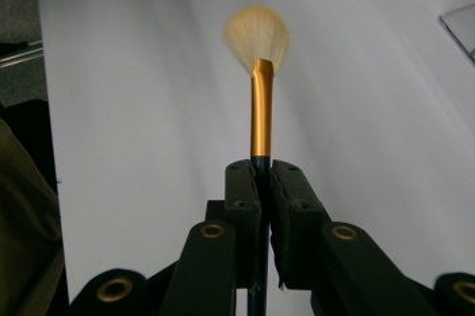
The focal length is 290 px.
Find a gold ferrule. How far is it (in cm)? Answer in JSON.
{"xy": [261, 76], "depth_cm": 8.8}
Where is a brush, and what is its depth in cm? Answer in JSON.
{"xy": [256, 31], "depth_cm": 8.6}
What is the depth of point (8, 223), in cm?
26.9
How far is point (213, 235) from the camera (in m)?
0.068
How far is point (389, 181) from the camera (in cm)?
18.4
